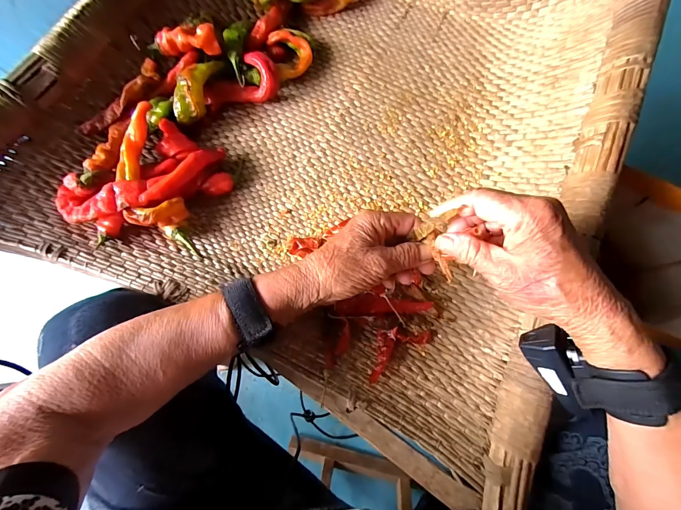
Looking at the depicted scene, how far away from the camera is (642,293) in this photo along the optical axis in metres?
0.571

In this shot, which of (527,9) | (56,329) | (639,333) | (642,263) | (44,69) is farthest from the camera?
(642,263)

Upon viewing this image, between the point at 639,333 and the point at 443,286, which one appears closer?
the point at 639,333

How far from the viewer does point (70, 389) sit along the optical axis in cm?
19.2

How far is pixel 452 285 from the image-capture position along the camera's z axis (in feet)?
1.155

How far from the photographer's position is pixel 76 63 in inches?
13.41

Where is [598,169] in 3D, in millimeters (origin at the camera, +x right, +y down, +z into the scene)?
(252, -83, 299)

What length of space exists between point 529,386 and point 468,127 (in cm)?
32.2

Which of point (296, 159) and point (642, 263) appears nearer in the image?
point (296, 159)

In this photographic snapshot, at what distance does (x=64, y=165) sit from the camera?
34.4 cm

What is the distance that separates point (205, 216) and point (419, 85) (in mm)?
341

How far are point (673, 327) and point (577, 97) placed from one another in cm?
47.9

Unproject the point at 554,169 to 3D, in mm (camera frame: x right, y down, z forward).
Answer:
(238, -95, 340)

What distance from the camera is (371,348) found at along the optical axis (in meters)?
0.328

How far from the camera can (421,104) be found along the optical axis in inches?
16.64

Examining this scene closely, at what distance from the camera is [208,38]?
0.364 meters

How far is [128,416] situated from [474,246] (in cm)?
27.0

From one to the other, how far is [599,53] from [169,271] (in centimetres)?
53.9

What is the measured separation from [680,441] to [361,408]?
0.221 metres

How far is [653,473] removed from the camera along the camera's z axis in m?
0.192

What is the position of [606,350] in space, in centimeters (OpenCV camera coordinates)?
(16.5, 6.0, 19.0)

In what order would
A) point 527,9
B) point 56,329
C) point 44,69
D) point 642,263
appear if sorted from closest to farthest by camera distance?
point 56,329, point 44,69, point 527,9, point 642,263

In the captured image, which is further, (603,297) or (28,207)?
(28,207)
